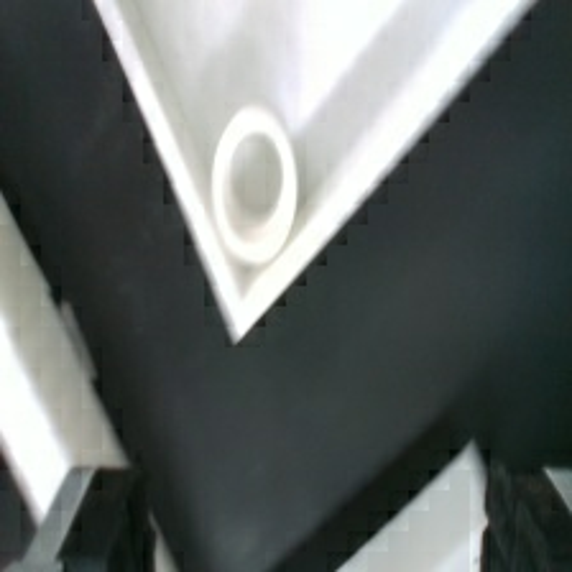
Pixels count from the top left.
The z-distance from the camera to the point at (80,208) is 182 millimeters.
Comparing the point at (225,251) and the point at (351,547), the more distant object is the point at (351,547).
The z-distance from the camera to the point at (21,243) is 181 millimeters.
The camera depth at the point at (527,37) is 176 millimeters.
Along the camera's viewing axis, the point at (228,292) is 157 millimeters out.
Taking depth into account, the point at (351,547) and the point at (527,37) are 162 millimeters apart.
